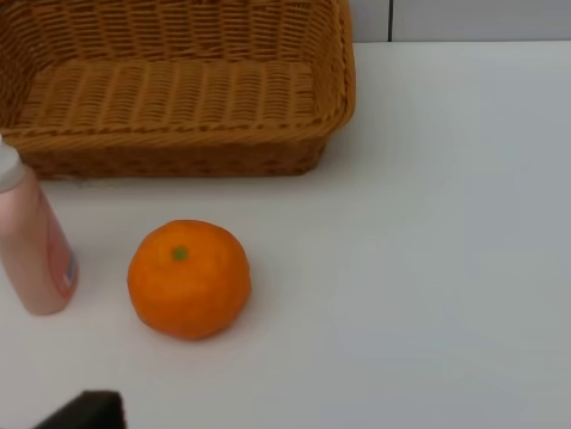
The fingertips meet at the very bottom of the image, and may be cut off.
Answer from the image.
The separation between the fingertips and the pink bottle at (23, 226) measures 13.7 inches.
